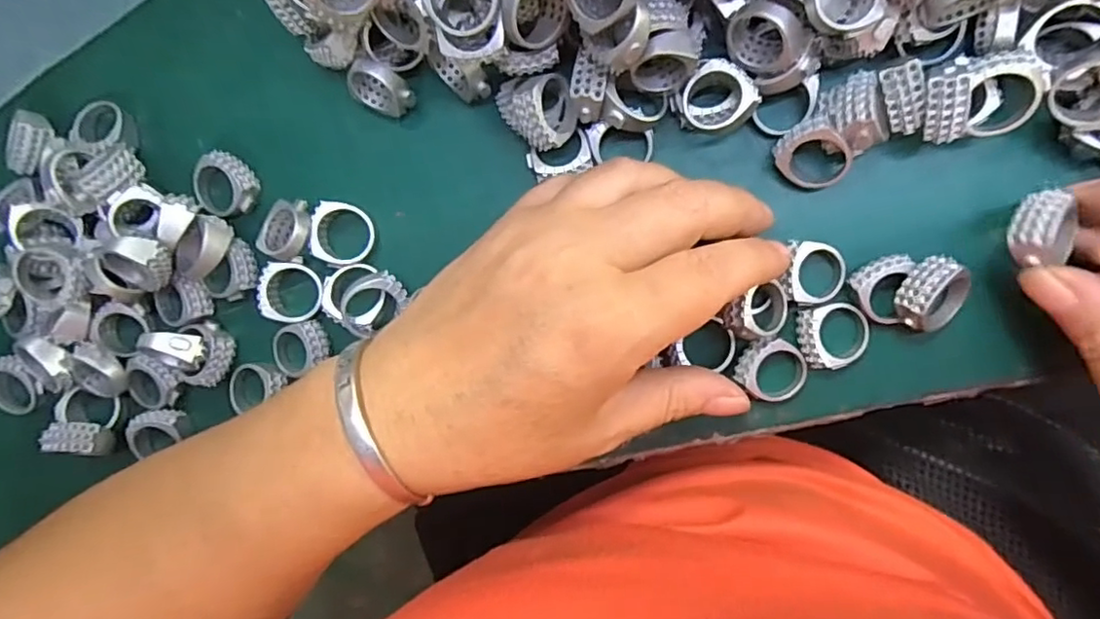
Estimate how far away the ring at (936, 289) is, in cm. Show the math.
Edges: (955, 259), (910, 327)
Physical size ~ 2.7 cm
Apparent size = sqrt((955 - 910)**2 + (327 - 259)**2) = 82 px
Focal length ~ 620 px
Distance from the camera = focal length * physical size / apparent size = 620 * 2.7 / 82 = 20.4 cm
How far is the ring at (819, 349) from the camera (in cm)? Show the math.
Edges: (796, 333), (870, 333)
Physical size ~ 2.6 cm
Apparent size = 870 - 796 = 74 px
Distance from the camera = focal length * physical size / apparent size = 620 * 2.6 / 74 = 21.8 cm
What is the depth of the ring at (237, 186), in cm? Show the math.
Edges: (192, 184), (260, 184)
Physical size ~ 2.6 cm
Apparent size = 260 - 192 = 68 px
Distance from the camera = focal length * physical size / apparent size = 620 * 2.6 / 68 = 23.7 cm
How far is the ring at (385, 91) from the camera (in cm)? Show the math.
Edges: (349, 68), (414, 107)
Physical size ~ 2.8 cm
Apparent size = sqrt((414 - 349)**2 + (107 - 68)**2) = 76 px
Distance from the camera = focal length * physical size / apparent size = 620 * 2.8 / 76 = 22.8 cm
